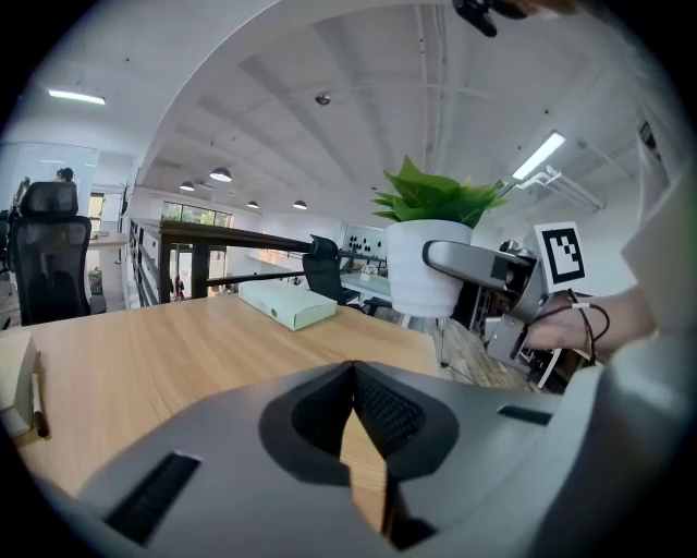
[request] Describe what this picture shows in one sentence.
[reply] A fisheye view over a gripper shows a table with a pale box on it, a second gripper holding a potted plant, and an office with chairs and ceiling lights behind.
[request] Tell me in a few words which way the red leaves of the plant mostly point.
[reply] The leaves are green, pointing outward and upward.
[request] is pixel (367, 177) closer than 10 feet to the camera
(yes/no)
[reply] no
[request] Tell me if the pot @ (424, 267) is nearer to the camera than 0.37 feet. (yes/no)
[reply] no
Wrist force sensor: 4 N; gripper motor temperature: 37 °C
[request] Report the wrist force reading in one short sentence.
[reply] The wrist force sensor reads 4 N.
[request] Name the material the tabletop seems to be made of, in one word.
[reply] Wood
